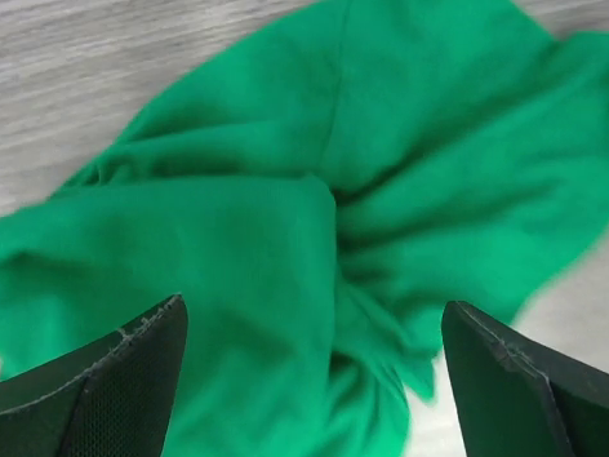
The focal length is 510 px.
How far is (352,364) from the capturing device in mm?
186

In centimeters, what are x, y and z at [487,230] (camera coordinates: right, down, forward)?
(7.0, 0.1, 19.2)

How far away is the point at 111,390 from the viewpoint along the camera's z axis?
0.098 metres

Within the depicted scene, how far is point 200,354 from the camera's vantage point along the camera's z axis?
16.1cm

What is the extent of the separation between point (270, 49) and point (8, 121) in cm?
10.6

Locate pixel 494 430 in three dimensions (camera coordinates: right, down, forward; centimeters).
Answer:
(4.2, 4.5, 10.8)

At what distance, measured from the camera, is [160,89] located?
0.196 meters

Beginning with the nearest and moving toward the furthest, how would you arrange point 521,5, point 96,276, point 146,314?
point 146,314
point 96,276
point 521,5

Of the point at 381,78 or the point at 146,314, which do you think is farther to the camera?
the point at 381,78

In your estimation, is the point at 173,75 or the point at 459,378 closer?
the point at 459,378

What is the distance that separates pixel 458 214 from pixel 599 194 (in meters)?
0.054

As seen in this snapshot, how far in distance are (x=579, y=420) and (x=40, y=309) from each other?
145mm

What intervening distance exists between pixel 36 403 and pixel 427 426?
18.2 cm

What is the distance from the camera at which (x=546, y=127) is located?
184 millimetres

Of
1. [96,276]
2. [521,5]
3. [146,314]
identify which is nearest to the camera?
[146,314]

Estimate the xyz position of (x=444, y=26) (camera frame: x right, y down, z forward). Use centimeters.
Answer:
(5.0, -7.2, 18.1)

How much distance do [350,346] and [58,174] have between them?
0.133 meters

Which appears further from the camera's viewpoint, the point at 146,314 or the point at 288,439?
the point at 288,439

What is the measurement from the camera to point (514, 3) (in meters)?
0.179

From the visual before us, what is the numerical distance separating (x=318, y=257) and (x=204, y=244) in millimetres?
36

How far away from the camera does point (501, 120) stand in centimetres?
18.4

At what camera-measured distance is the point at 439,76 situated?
18.5cm

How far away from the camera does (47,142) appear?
20.4cm
